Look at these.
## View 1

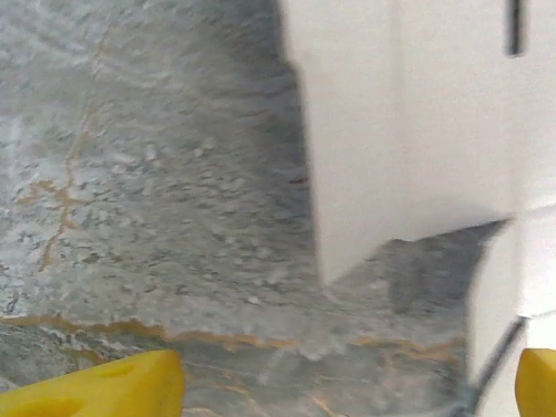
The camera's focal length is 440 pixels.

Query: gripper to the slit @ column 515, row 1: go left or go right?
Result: The slit @ column 515, row 1? right.
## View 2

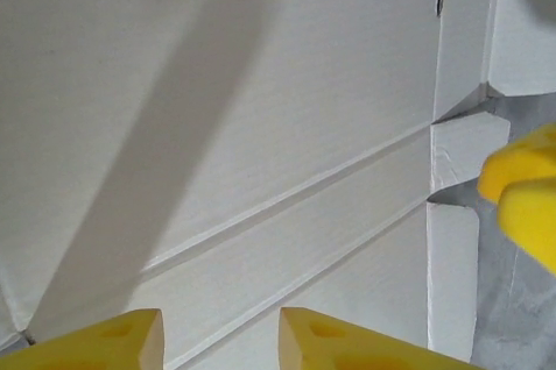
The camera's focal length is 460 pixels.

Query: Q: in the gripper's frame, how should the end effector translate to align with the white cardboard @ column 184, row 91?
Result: Just 0.4 inches left and 1.3 inches up.
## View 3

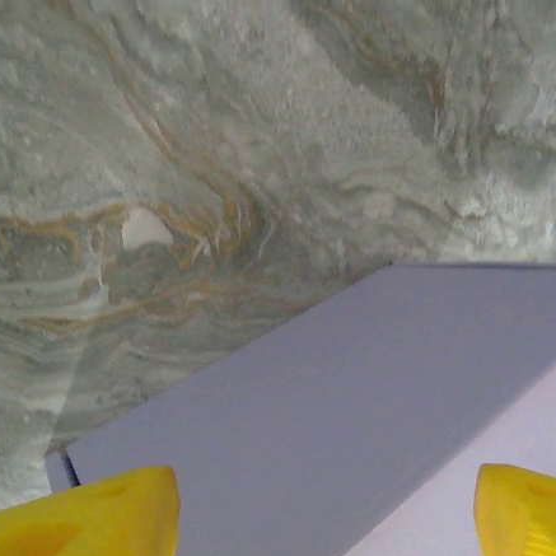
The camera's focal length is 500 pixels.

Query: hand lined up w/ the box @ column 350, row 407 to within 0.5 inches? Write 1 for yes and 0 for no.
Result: 0
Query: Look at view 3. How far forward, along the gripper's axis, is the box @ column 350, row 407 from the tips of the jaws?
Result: 2.4 inches in the pointing direction.
